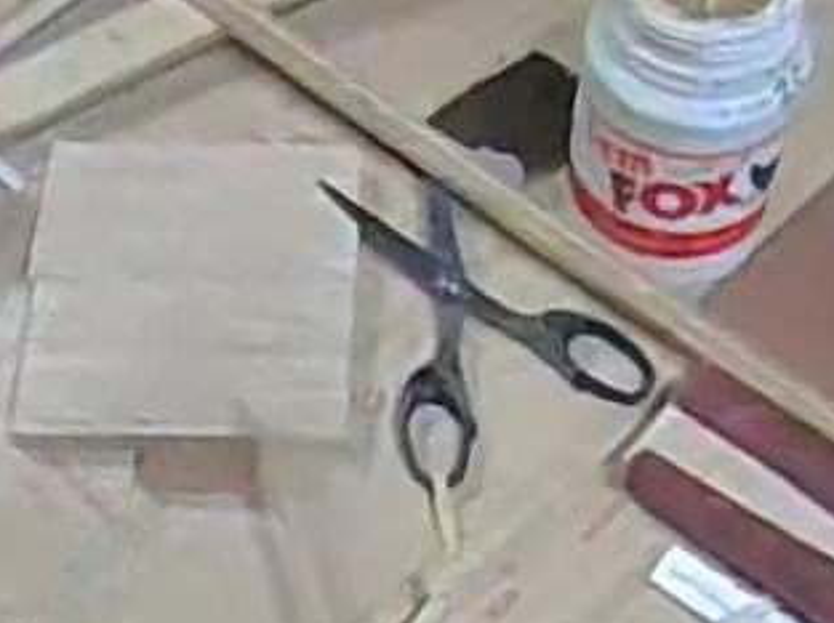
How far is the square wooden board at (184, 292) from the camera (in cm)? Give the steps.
Endpoints: (27, 292), (356, 292)
Actual size ≈ 12.9 cm
Size in pixels = 356 − 27 = 329 px
Focal length ≈ 1560 px
Depth = focal length × actual size / size in pixels = 1560 × 12.9 / 329 = 61.2 cm
